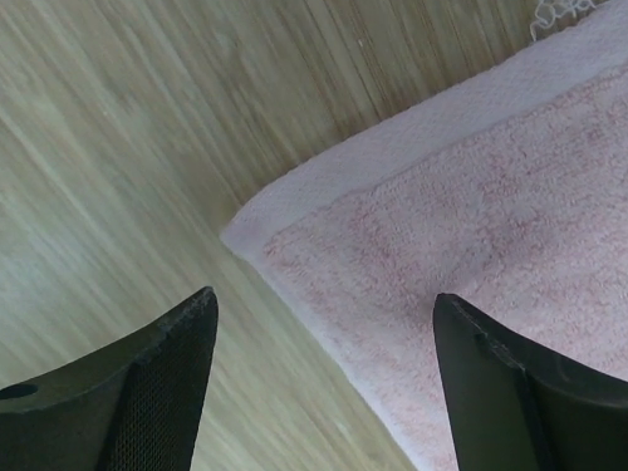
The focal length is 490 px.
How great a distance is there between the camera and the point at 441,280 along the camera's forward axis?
15.6 centimetres

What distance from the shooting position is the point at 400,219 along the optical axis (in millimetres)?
147

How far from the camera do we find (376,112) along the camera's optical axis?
0.132m

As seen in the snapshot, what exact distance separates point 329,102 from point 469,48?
0.038 m

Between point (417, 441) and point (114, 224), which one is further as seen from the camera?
point (417, 441)

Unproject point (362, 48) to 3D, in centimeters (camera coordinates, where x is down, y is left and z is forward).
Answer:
(-4.7, -1.2, 12.5)

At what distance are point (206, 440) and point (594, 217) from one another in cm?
17.1

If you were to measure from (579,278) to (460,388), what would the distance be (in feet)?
0.199

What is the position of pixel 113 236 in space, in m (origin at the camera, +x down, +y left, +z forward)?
(0.000, 0.064, 0.162)

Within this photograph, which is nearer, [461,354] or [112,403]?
[112,403]

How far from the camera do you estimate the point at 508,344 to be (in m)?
0.100

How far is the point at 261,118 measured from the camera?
0.137 m

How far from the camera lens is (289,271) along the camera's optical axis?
161 mm

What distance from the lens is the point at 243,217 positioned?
153 millimetres

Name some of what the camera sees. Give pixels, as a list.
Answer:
- loose white thread [554, 5]

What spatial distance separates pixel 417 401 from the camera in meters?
0.184

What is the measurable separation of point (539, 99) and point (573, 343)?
86mm

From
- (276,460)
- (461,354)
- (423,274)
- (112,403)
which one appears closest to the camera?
(112,403)
